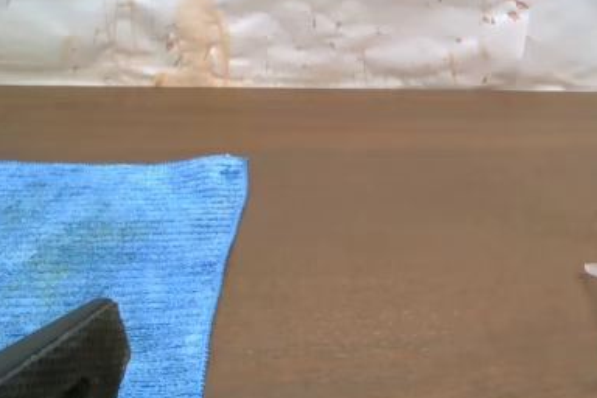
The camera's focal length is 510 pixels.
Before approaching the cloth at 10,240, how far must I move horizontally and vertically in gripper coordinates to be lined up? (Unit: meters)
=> left by 0.253 m; down by 0.141 m
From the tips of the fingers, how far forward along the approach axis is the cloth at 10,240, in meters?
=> 0.193 m
